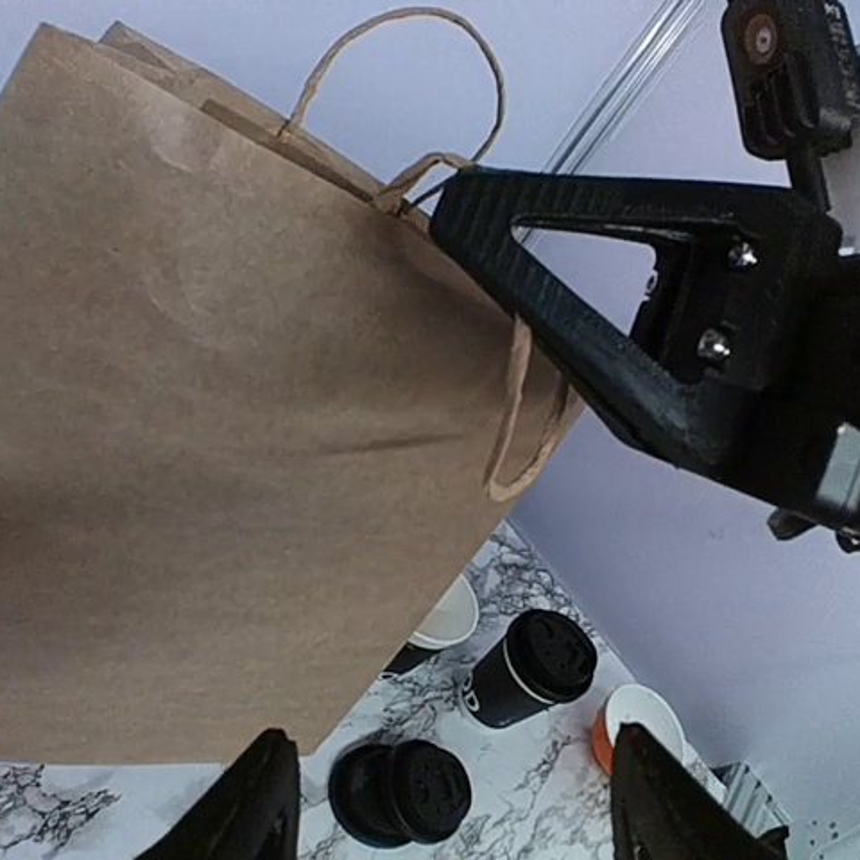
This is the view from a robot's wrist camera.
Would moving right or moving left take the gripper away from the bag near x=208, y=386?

right

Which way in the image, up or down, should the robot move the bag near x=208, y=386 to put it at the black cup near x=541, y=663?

down

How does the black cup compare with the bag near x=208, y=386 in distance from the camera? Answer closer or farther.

farther

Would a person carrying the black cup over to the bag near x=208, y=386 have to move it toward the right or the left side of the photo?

left

